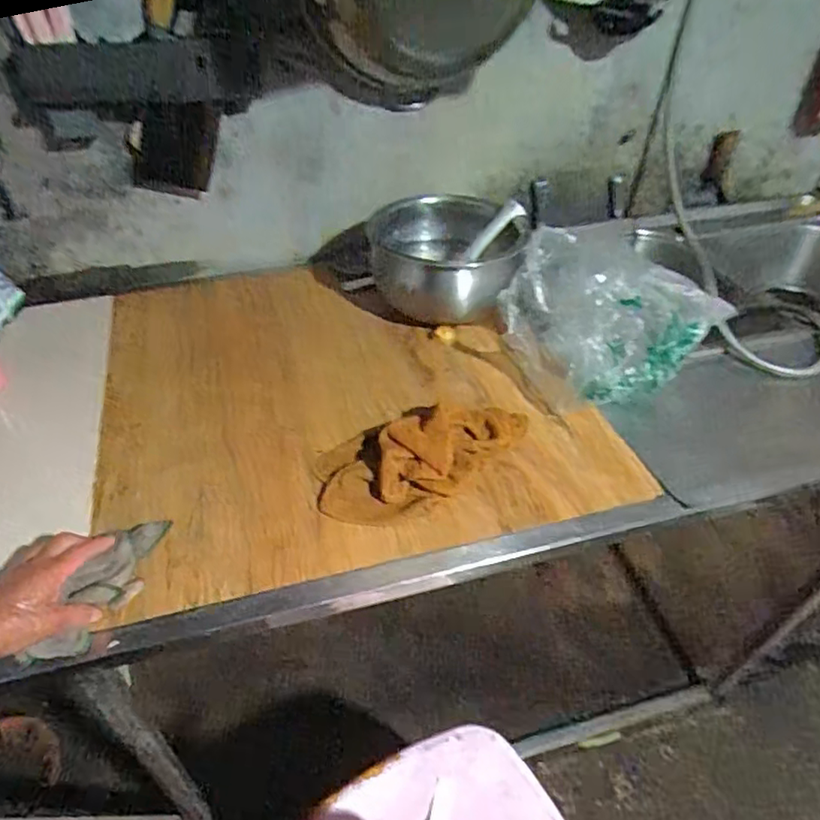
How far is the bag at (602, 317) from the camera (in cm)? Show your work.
Opposite edges: (498, 311), (735, 311)
Real span ≈ 30.2 cm
Span in the image = 735 - 498 = 237 px
Focal length ≈ 600 px
Distance = focal length * real span / span in the image = 600 * 30.2 / 237 = 76.5 cm
